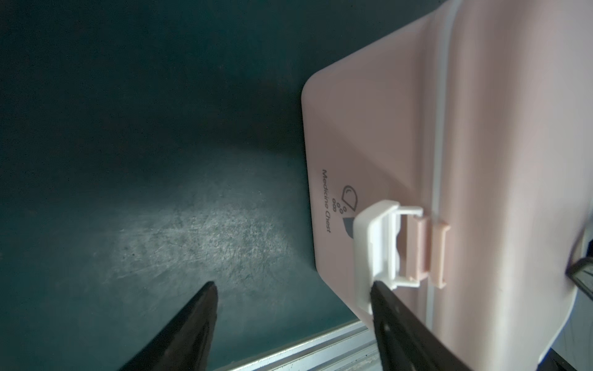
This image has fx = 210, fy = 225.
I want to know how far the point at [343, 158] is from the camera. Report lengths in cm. 15.1
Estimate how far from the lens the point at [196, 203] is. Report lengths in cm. 16.9
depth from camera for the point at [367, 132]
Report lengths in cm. 12.5
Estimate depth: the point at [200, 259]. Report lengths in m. 0.176
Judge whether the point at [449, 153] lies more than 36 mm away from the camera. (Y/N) Y.
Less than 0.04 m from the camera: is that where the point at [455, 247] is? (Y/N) N.
